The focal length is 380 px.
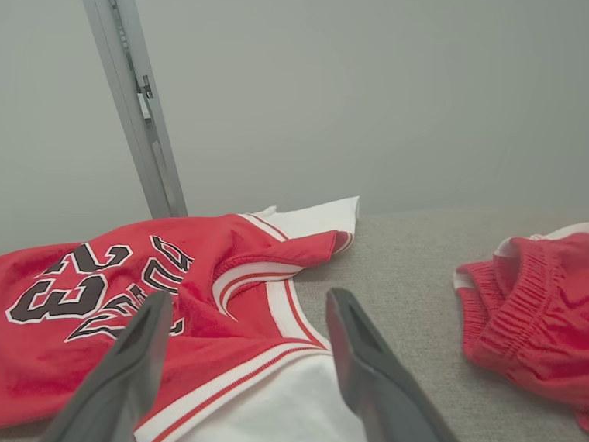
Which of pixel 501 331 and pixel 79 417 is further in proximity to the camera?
pixel 501 331

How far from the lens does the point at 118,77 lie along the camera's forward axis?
58.7 cm

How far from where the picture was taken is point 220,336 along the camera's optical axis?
223 millimetres

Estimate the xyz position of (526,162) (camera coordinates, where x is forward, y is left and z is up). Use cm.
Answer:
(66.0, -36.7, 9.2)

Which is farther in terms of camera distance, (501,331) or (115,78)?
(115,78)

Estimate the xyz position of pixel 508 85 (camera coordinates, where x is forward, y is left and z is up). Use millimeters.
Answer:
(604, -310, 197)

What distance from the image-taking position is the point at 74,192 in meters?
0.68

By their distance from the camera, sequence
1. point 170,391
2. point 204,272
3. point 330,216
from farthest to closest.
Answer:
point 330,216 → point 204,272 → point 170,391

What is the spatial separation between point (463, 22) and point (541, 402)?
524 millimetres

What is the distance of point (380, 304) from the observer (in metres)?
0.27

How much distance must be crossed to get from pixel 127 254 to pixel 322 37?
0.44 meters

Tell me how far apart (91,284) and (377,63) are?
19.89 inches

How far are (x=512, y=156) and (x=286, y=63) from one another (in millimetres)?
386

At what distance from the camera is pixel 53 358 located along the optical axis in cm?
20.2

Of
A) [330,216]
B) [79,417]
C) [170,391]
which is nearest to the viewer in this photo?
[79,417]

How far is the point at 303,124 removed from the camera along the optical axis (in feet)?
2.06

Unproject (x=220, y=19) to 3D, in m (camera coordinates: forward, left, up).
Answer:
(0.555, 0.107, 0.292)

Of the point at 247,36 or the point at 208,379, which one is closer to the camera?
the point at 208,379

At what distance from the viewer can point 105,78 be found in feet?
1.92

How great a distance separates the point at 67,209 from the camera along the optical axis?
697 millimetres

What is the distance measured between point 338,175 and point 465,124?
20.5 cm

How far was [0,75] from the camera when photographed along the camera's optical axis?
0.58m

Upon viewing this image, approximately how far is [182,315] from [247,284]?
0.195ft
